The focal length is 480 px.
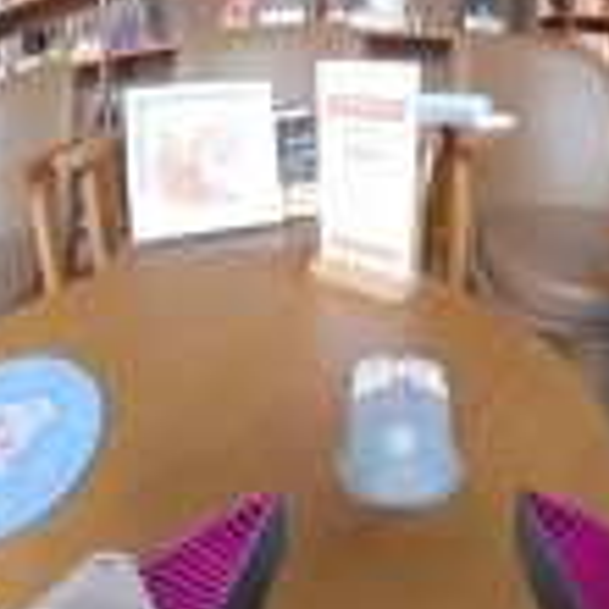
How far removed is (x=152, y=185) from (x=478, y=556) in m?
0.801

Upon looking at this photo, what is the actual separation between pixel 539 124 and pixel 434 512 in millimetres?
995

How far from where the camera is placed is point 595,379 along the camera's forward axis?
3.738 feet

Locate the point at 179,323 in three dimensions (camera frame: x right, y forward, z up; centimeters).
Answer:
(-11.5, 43.3, -1.7)

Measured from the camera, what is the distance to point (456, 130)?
68.0 centimetres

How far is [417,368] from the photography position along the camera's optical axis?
31.5 cm

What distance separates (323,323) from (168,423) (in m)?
0.162

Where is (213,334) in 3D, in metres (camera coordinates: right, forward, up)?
(-0.079, 0.413, -0.025)

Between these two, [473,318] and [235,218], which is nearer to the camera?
[473,318]

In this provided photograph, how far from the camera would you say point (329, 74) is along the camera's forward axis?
400 mm

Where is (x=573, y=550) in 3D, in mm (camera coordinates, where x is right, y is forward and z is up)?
(66, 99, -65)

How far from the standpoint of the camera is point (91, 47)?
1.687 meters

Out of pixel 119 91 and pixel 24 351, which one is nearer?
pixel 24 351

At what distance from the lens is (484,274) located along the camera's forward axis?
79.9cm

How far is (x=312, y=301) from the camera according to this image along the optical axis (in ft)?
1.485

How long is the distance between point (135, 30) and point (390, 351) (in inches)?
74.54

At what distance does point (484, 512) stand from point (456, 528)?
20 mm

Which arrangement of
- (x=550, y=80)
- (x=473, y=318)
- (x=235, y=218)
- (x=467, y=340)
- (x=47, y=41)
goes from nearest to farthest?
(x=467, y=340), (x=473, y=318), (x=235, y=218), (x=550, y=80), (x=47, y=41)

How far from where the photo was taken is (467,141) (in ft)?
2.208

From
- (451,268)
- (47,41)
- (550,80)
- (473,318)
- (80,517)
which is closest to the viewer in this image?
(80,517)

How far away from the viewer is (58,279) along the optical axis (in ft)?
2.798

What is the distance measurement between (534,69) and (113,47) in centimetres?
161.2

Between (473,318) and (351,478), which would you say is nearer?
(351,478)
